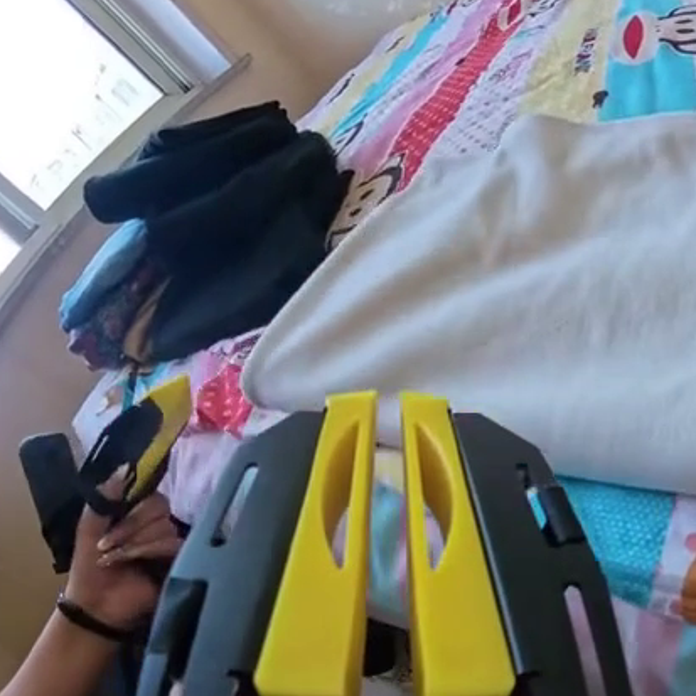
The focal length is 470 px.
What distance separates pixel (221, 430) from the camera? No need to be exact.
0.45 meters, roughly.
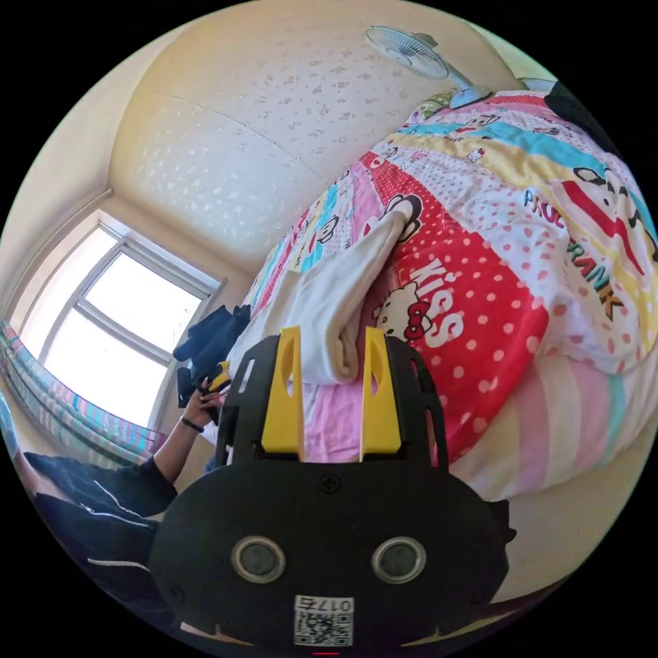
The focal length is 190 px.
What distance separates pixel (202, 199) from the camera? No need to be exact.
1.27 meters, roughly.
